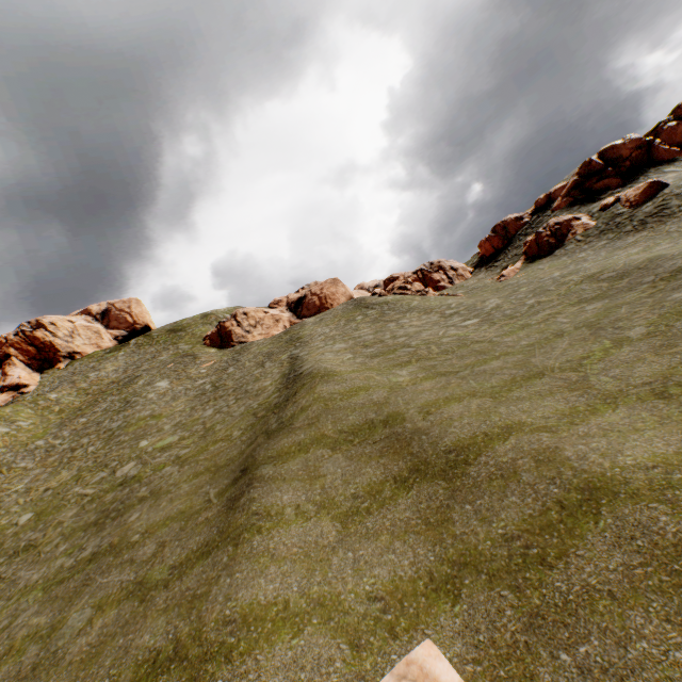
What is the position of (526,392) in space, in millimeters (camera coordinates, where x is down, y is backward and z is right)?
(1786, -11781, 6424)

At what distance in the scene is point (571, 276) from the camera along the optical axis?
2383 centimetres

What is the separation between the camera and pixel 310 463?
12.1 m

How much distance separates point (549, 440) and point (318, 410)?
924cm

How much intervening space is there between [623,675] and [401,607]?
3.39 m

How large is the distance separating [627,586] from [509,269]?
36.0 m

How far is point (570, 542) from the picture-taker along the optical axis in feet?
20.3

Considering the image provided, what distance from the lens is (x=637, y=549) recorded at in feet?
18.1

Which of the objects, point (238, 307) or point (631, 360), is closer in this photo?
point (631, 360)

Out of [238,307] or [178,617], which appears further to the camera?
[238,307]

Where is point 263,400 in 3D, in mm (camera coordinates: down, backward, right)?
(4035, -23266, -5271)

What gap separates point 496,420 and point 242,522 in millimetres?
8296

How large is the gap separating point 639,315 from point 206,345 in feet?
173

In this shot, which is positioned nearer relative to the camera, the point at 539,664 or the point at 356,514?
the point at 539,664

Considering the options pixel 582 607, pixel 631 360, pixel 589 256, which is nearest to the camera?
pixel 582 607

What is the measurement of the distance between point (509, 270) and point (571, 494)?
3389 centimetres

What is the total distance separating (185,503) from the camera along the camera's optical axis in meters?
14.1

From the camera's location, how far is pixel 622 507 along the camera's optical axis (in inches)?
244

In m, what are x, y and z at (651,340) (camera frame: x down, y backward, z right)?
(-0.02, -11.86, 10.80)

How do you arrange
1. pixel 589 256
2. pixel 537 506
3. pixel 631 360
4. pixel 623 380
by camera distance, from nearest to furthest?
pixel 537 506 < pixel 623 380 < pixel 631 360 < pixel 589 256

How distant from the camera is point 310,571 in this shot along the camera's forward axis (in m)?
7.88

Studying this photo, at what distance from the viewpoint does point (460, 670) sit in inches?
209

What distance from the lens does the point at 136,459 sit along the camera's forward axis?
2234cm
